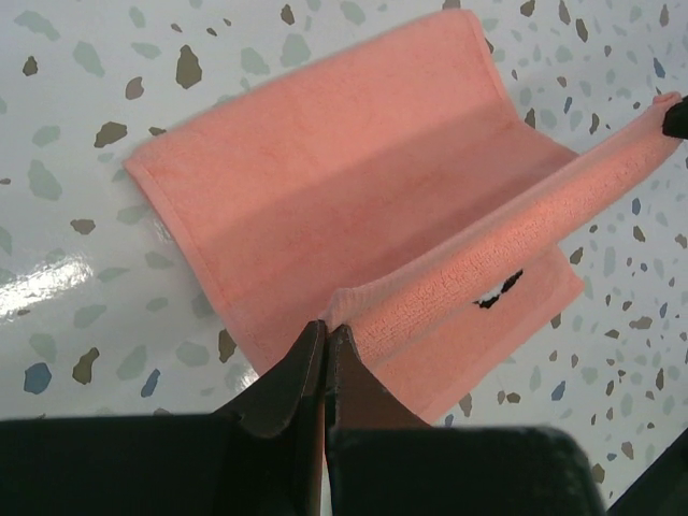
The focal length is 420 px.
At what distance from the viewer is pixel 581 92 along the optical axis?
35.9 centimetres

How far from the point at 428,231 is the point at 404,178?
0.042 metres

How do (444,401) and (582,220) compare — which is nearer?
(582,220)

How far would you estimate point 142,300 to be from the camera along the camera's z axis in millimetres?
232

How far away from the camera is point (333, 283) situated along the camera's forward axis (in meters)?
0.254

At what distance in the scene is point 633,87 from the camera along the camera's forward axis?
384mm

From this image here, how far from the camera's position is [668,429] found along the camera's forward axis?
15.56 inches

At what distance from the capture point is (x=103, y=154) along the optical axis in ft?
0.741

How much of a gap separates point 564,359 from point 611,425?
0.274 feet

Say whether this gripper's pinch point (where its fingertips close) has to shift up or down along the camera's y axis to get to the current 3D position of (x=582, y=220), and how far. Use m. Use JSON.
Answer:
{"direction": "up", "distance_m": 0.043}

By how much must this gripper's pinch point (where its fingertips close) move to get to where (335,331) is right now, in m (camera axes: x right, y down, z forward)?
(0.003, -0.003, -0.017)

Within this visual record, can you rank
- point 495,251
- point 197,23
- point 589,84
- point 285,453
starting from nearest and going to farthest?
point 285,453
point 495,251
point 197,23
point 589,84

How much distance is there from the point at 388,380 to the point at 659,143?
0.667ft

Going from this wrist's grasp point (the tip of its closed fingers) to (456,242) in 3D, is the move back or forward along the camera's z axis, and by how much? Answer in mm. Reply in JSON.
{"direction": "forward", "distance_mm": 33}

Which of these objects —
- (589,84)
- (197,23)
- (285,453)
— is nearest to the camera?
(285,453)

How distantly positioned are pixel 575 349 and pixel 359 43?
0.298 metres

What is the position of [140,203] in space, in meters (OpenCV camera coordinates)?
(-0.118, -0.032, 0.232)

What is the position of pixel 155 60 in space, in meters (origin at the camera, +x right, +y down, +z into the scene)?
(-0.111, -0.114, 0.236)

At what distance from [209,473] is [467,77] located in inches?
12.92

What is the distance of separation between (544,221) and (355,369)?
0.128 m

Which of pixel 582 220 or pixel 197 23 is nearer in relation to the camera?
pixel 582 220

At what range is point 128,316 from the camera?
230mm

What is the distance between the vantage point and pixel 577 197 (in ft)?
0.623

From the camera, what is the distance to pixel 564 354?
348 mm

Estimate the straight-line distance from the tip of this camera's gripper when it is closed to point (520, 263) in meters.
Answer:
0.095

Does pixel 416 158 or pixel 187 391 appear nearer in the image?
pixel 187 391

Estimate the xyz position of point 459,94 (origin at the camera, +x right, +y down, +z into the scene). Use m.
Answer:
(0.079, -0.122, 0.304)
